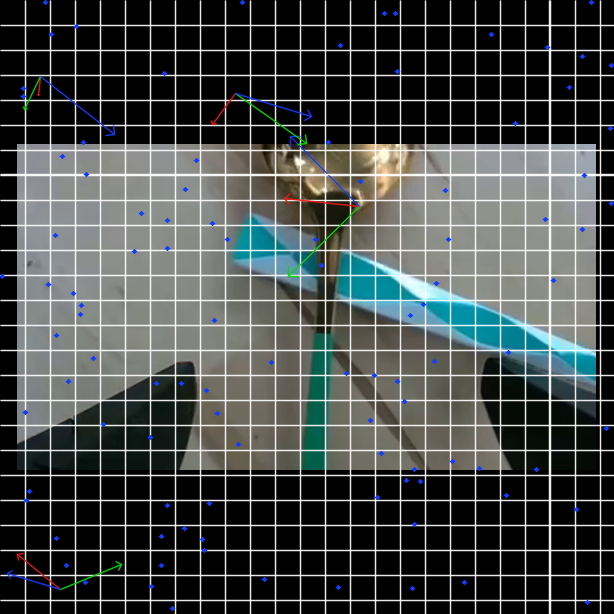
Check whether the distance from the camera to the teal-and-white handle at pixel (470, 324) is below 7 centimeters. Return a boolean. False
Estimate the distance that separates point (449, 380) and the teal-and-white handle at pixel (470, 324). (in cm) 1.9 centimeters.
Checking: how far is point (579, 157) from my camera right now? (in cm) 12.0 centimeters.
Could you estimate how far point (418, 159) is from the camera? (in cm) 12.3 centimeters.
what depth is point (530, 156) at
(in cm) 12.1 centimeters.
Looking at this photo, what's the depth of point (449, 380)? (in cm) 11.6 centimeters.
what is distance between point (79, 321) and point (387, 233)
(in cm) 9.0 centimeters.
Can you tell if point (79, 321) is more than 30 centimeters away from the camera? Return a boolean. False
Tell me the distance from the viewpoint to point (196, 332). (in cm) 12.1 centimeters.
